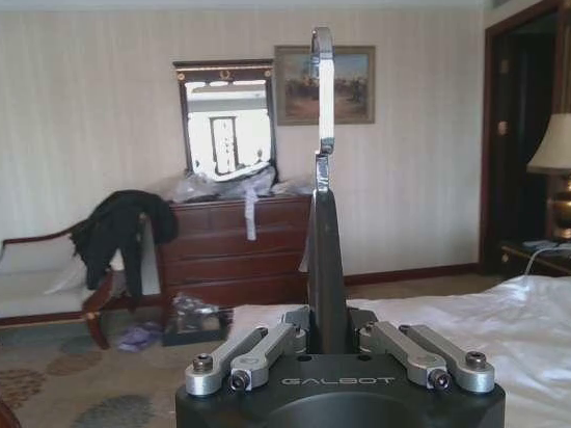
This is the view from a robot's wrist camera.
### Compute the depth of the point at (545, 366) in camera coordinates. I need it in m.
1.0

### Checking: how far is the point at (422, 28) from my camera right now in m?
3.4

### Could you estimate how far the point at (226, 30) is from the camera in m?
3.2

### What distance is the point at (31, 305) from the camera at in m?
2.6

### distance from the point at (31, 305) to the point at (123, 236) in m?
0.8

### The point at (123, 236) and the point at (111, 95): which is further from the camera?
point at (111, 95)

